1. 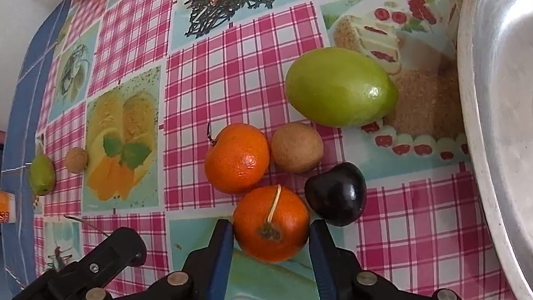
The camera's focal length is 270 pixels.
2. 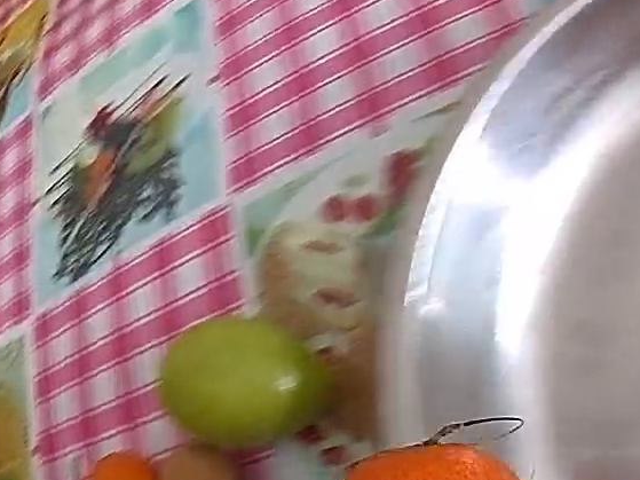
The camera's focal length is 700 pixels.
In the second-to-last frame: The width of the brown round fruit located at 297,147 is 2.7 cm.
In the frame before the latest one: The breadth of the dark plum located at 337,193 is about 2.8 cm.
